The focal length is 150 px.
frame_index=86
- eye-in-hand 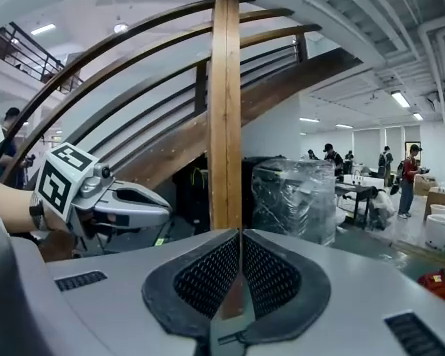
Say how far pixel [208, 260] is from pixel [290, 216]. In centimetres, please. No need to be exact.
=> 116
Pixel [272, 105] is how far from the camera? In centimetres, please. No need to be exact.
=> 90
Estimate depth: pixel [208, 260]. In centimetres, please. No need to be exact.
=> 8
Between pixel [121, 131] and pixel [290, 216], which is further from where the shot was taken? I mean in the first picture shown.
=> pixel [121, 131]
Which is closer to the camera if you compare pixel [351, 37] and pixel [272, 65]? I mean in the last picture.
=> pixel [351, 37]
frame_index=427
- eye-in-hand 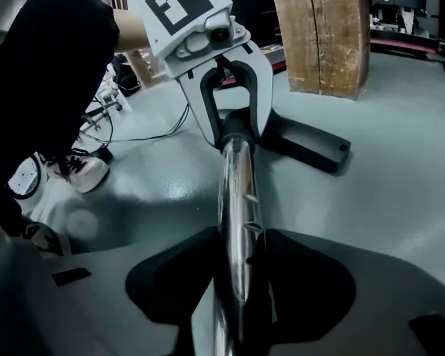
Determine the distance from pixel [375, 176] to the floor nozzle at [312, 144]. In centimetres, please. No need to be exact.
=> 8
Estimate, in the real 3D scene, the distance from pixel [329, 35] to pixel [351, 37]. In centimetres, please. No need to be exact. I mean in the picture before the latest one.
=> 25
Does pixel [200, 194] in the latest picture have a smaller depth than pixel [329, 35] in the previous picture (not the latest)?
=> yes
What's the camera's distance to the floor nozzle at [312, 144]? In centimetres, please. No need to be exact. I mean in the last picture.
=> 15
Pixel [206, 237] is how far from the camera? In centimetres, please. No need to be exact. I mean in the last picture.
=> 10
